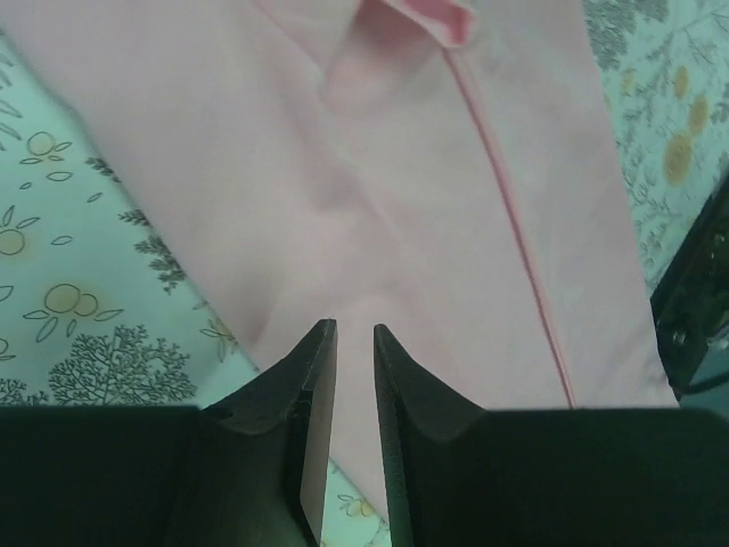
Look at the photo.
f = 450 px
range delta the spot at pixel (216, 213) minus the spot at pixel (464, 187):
-61mm
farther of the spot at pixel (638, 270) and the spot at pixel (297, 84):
the spot at pixel (638, 270)
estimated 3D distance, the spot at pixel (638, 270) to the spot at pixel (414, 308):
215mm
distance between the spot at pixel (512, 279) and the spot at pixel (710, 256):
229mm
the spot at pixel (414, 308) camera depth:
235mm
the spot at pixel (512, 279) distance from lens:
270mm
